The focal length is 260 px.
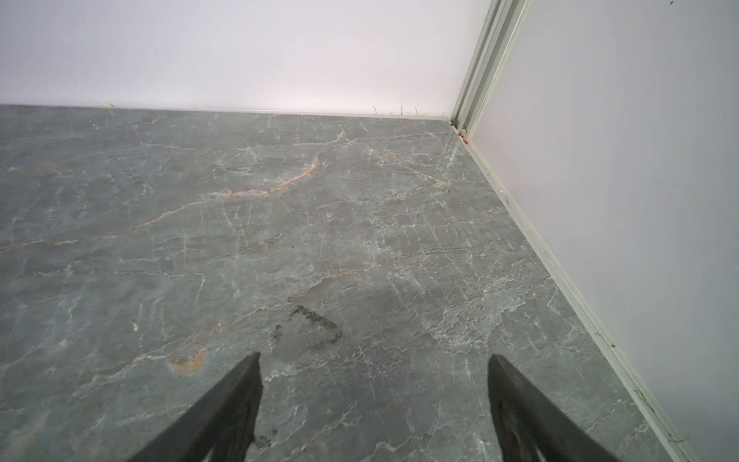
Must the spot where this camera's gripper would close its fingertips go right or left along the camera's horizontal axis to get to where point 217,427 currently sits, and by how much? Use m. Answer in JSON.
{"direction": "left", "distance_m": 0.041}

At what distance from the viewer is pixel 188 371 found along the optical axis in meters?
0.164

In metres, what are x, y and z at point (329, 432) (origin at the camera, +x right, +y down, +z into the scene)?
(-0.026, 0.119, 0.155)

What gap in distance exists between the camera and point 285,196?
0.270 meters

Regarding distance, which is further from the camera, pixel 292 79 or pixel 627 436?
pixel 292 79

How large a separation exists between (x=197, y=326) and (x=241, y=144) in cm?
20.9

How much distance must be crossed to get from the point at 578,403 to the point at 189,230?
33.3 centimetres

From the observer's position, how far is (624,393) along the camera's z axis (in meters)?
0.193

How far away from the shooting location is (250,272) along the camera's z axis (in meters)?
0.213

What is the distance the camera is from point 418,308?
213 mm

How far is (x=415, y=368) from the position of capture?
0.605 ft

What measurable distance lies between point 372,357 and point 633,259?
10.02 inches

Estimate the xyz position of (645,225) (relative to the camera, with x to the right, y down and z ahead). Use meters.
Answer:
(0.243, 0.003, 0.230)

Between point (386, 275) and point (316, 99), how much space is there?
0.299 m

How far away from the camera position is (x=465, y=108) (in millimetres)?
445

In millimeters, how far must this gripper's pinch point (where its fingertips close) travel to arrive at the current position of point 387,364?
100

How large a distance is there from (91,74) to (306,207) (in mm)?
329

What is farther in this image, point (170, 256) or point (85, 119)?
point (85, 119)

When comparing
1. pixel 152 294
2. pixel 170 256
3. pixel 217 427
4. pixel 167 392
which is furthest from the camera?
pixel 170 256

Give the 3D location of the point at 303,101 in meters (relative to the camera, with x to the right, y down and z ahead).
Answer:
(-0.107, -0.174, 0.400)

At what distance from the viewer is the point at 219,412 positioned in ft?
0.229

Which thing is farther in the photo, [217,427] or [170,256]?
[170,256]

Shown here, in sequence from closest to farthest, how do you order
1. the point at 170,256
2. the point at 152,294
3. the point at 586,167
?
the point at 152,294, the point at 170,256, the point at 586,167

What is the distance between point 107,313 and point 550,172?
439 mm

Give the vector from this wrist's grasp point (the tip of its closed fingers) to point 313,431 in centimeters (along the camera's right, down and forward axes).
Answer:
(-3.5, 6.7, 6.0)

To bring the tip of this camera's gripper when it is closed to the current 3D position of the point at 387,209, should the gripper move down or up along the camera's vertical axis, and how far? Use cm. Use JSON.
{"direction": "up", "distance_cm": 6.3}

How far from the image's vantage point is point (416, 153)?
354mm
